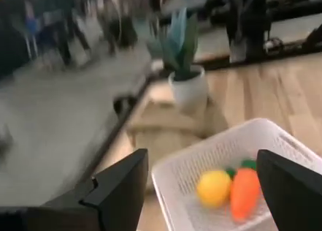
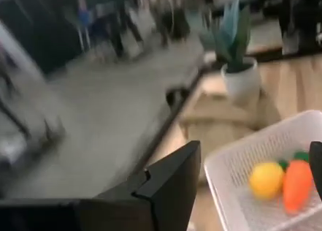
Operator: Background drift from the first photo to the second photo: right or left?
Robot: right
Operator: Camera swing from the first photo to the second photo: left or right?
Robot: left
